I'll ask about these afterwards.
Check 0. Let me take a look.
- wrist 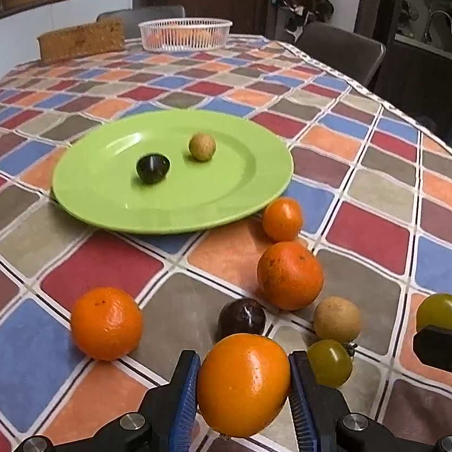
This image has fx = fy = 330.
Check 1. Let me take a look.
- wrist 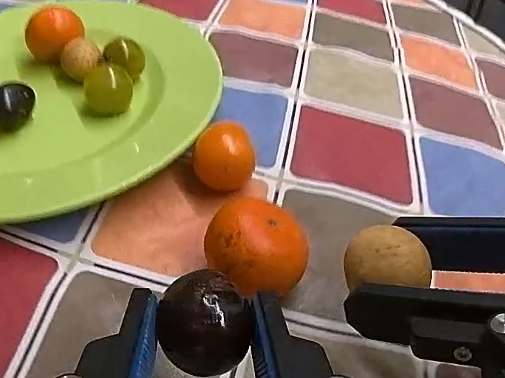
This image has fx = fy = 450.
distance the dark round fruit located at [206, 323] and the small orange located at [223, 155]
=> roughly 105 millimetres
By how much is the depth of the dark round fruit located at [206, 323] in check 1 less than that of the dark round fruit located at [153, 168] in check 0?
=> 151 millimetres
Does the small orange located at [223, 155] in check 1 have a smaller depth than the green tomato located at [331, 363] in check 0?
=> nope
